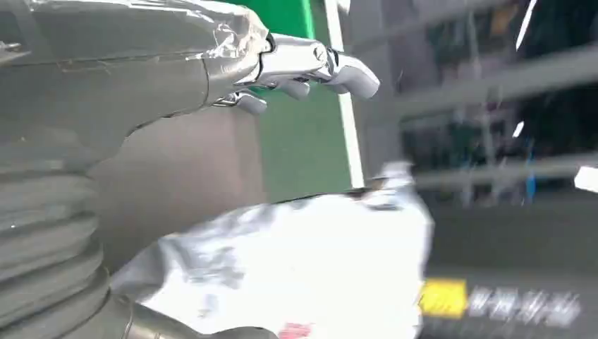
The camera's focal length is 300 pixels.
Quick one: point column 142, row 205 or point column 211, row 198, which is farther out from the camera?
Point column 211, row 198

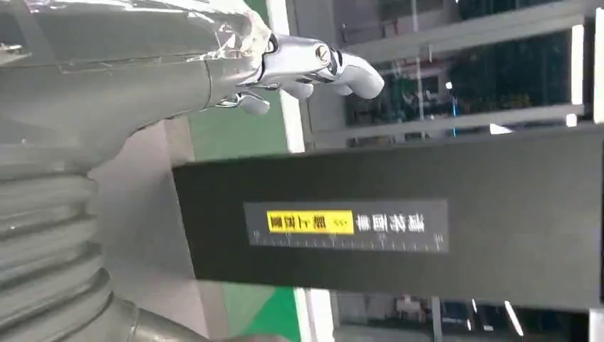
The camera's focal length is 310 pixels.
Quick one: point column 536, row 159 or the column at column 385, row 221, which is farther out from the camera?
The column at column 385, row 221

